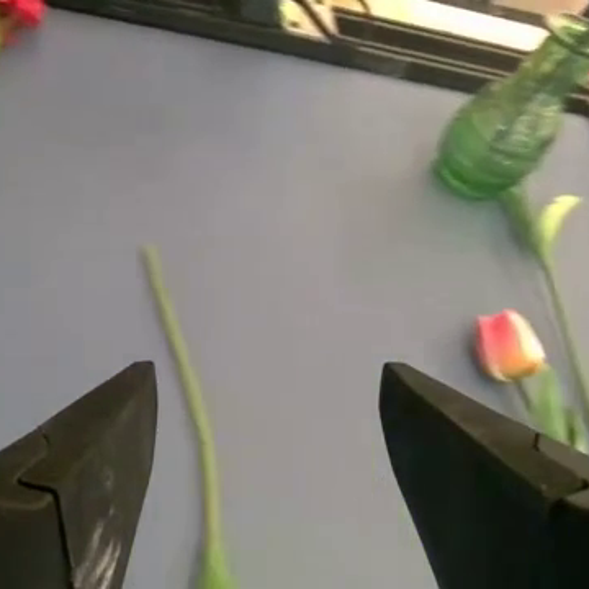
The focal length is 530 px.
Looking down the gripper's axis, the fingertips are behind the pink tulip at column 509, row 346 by 20.0 centimetres.
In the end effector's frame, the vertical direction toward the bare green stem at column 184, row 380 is down.
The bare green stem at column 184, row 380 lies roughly 19.2 centimetres from the fingertips.
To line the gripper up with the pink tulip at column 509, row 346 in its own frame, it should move 16.6 centimetres to the right and 8.9 centimetres down.
